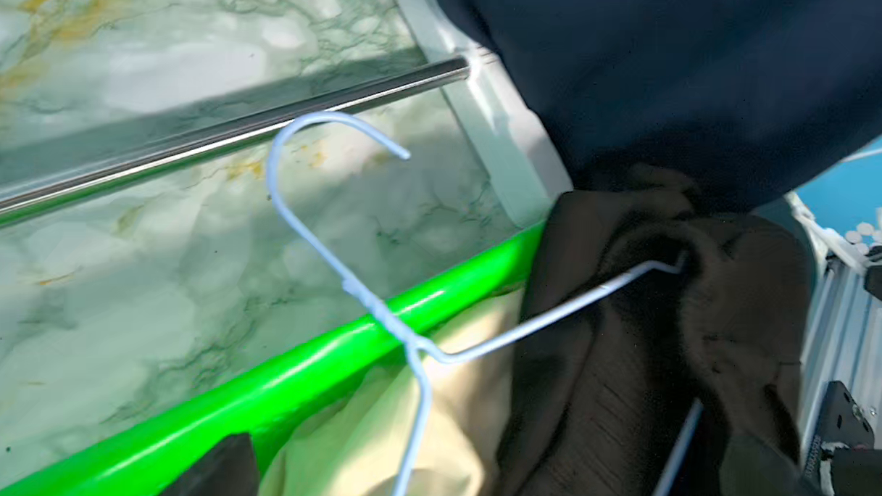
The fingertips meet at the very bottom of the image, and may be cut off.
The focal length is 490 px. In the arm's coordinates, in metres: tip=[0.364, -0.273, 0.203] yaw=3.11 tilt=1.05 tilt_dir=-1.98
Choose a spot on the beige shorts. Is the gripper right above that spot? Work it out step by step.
Beige shorts: at (364, 475)
Where the gripper would land: (291, 453)
Error right in the picture ≈ 0.017 m
Error up in the picture ≈ -0.006 m
Picture right, in the arm's axes = (cos(yaw), sin(yaw)) = (cos(3.11), sin(3.11)) = (-1.000, 0.032)
Picture up, in the arm's axes = (-sin(yaw), cos(yaw)) = (-0.032, -1.000)
Move = error right * picture right + error up * picture up = 0.017 * (-1.000, 0.032) + (-0.006) * (-0.032, -1.000) = (-0.017, 0.007) m
New position = tip + move = (0.364, -0.273) + (-0.017, 0.007) = (0.347, -0.266) m
Length of the move = sqrt((-0.017)^2 + 0.007^2) = 0.018 m
Lined up (within 0.02 m)? 0.018 < 0.02, so yes
